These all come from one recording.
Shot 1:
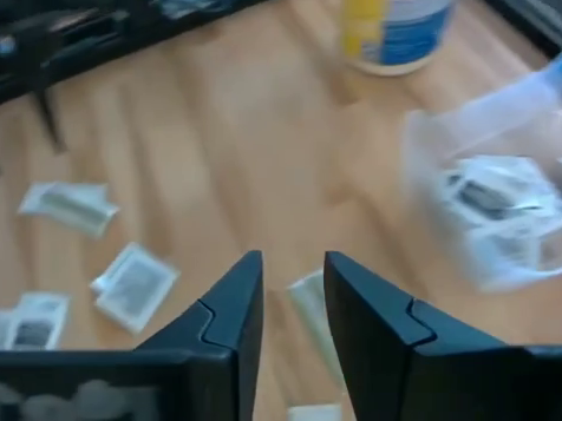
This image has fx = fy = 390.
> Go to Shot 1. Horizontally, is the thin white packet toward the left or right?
left
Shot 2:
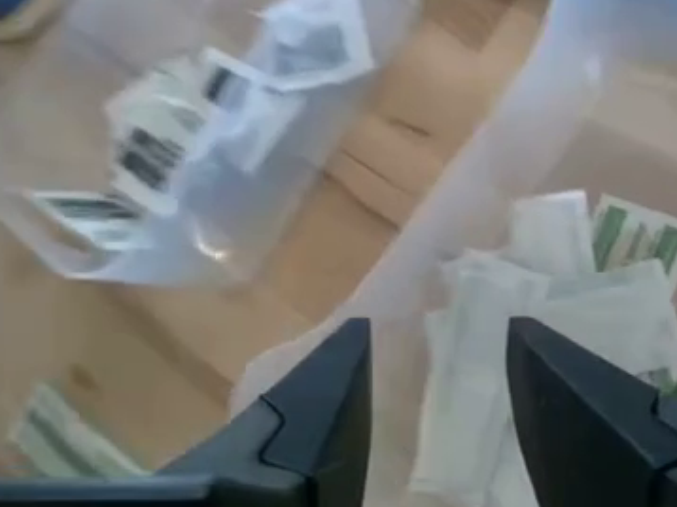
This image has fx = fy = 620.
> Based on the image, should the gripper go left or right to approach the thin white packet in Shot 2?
right
